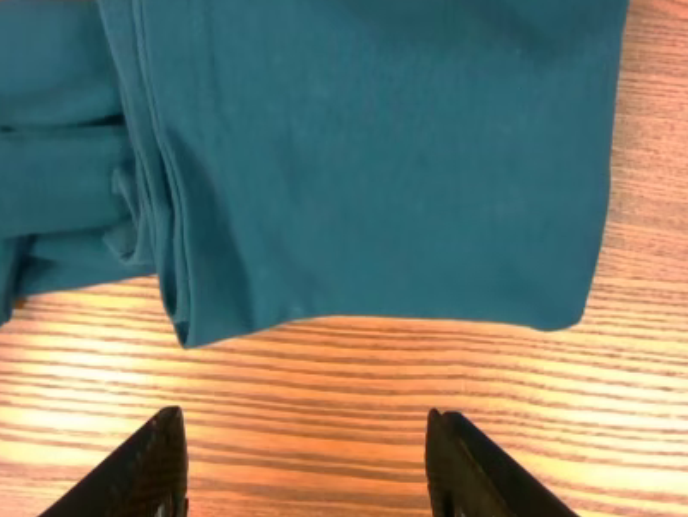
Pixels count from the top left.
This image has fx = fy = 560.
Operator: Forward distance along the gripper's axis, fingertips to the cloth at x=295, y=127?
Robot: 14.1 cm
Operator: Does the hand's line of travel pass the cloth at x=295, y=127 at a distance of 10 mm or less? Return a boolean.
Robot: false
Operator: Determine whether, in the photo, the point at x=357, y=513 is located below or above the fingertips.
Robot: below
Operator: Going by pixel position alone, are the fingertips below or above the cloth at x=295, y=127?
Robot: below
